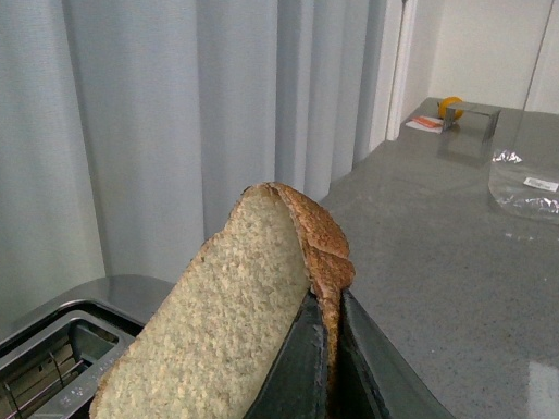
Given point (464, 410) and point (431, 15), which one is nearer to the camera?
point (464, 410)

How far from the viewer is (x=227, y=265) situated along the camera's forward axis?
0.122m

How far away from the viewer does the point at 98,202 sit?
1.500 feet

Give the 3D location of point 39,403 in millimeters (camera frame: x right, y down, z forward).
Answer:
(-133, 108, 240)

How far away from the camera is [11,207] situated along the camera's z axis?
0.344m

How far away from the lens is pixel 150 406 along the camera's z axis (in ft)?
0.363

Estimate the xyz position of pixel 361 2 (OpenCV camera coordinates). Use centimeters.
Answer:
(14.4, -36.4, 75.2)

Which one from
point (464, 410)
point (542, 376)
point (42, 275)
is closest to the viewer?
point (42, 275)

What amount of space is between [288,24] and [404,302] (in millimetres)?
392

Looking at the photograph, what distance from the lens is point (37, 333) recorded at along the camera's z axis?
0.248 meters

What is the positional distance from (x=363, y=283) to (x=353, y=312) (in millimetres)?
499

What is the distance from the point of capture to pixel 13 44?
29.3 centimetres

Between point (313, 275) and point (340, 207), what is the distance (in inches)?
26.66

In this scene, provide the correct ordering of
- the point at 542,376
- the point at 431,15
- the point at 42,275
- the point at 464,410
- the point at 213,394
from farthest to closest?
the point at 431,15
the point at 542,376
the point at 464,410
the point at 42,275
the point at 213,394

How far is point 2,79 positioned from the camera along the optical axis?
30.3 centimetres

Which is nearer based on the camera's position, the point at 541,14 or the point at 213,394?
the point at 213,394

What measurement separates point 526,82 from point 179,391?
1442mm

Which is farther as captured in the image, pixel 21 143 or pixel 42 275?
pixel 42 275

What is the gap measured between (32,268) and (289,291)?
0.339m

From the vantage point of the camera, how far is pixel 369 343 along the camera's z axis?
78 mm

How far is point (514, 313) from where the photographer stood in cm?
52.0

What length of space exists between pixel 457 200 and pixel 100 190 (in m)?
0.618

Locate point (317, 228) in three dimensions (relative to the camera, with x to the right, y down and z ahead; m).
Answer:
(0.010, 0.005, 0.111)
